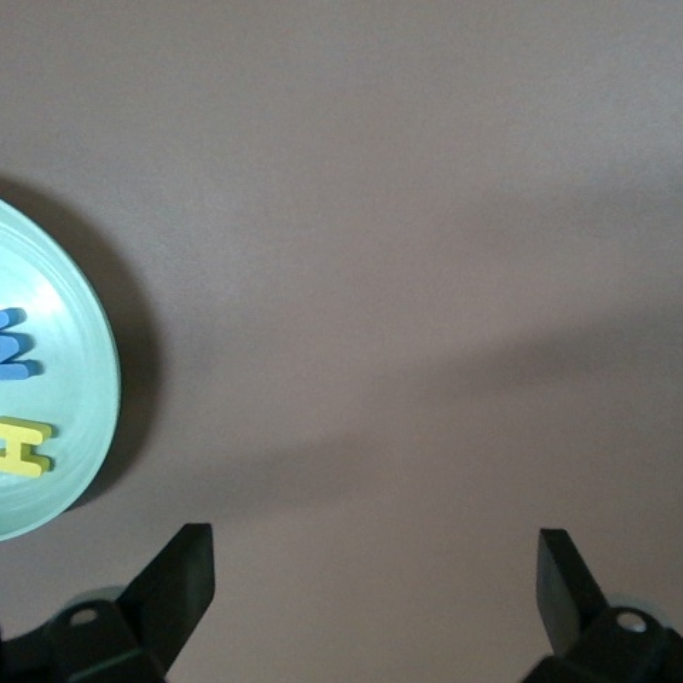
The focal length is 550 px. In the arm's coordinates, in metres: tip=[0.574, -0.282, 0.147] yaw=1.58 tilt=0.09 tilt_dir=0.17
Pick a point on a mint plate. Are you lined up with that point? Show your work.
Mint plate: pixel (81, 357)
Where the gripper would land: (389, 408)
Gap right in the image ≈ -0.167 m
Gap up in the image ≈ 0.035 m
Image right, in the arm's axes = (cos(yaw), sin(yaw)) = (cos(1.58), sin(1.58)) = (-0.009, 1.000)
Image up, in the arm's axes = (-sin(yaw), cos(yaw)) = (-1.000, -0.009)
Move = gap right × image right + gap up × image up = -0.167 × (-0.009, 1.000) + 0.035 × (-1.000, -0.009) = (-0.033, -0.167) m
Goal = tip + move = (0.574, -0.282) + (-0.033, -0.167) = (0.541, -0.449) m
Length of the move = √((-0.033)² + (-0.167)²) = 0.170 m
Lined up (within 0.02 m)? 0.170 ≥ 0.02, so no
